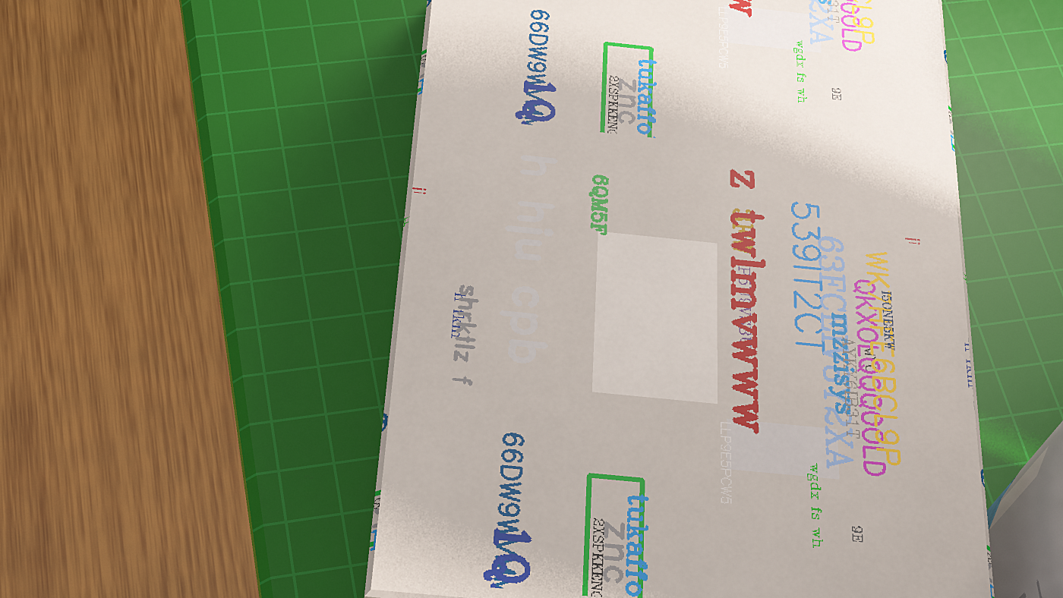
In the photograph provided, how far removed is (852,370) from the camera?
0.265 metres

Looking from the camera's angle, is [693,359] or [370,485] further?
[370,485]

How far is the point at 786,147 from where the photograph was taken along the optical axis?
0.933 feet

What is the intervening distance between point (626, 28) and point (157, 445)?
1.082 metres

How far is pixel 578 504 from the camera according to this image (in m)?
0.249

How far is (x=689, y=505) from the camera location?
0.822 feet

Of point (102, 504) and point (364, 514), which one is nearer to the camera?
point (364, 514)

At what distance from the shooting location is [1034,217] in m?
0.367

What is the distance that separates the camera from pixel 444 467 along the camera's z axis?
0.818 ft

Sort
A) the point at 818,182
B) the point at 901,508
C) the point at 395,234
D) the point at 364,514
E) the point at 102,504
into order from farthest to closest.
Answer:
1. the point at 102,504
2. the point at 395,234
3. the point at 364,514
4. the point at 818,182
5. the point at 901,508

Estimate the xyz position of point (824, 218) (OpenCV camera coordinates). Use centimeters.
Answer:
(4.7, -1.3, 27.8)

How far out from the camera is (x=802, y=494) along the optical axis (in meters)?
0.253

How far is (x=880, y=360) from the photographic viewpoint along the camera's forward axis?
0.873ft

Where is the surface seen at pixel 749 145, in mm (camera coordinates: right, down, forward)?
(36, -25, 284)

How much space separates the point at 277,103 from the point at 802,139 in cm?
12.4

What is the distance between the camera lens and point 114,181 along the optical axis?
4.702ft

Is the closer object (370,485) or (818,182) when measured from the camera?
(818,182)

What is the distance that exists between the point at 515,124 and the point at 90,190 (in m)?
1.203

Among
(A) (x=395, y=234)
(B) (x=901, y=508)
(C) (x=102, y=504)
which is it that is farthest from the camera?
(C) (x=102, y=504)

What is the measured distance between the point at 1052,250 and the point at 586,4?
127 mm

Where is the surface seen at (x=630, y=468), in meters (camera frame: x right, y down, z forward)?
(0.014, 0.025, 0.252)
